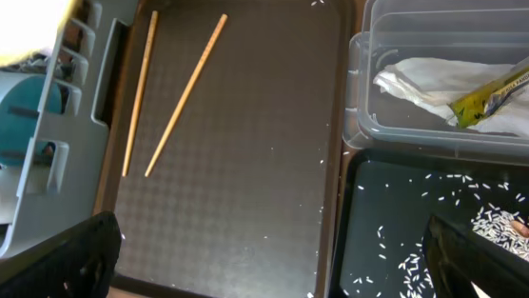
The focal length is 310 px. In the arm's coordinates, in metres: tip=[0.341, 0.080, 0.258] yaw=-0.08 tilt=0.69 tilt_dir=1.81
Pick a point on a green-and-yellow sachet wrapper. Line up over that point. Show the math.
Green-and-yellow sachet wrapper: pixel (478, 105)
Spot straight below the gripper: (327, 209)
Gap right in the image ≈ 0.147 m
Gap up in the image ≈ 0.099 m
Image right, in the arm's axes = (cos(yaw), sin(yaw)) = (cos(-0.08), sin(-0.08)) = (0.997, -0.080)
Image up, in the arm's axes = (-sin(yaw), cos(yaw)) = (0.080, 0.997)
Move = gap right × image right + gap up × image up = 0.147 × (0.997, -0.080) + 0.099 × (0.080, 0.997) = (0.154, 0.087) m
Goal = tip + move = (0.341, 0.080) + (0.154, 0.087) = (0.495, 0.167) m
Length of the move = √(0.154² + 0.087²) = 0.177 m
Already lined up (within 0.02 m)? 0.177 ≥ 0.02, so no
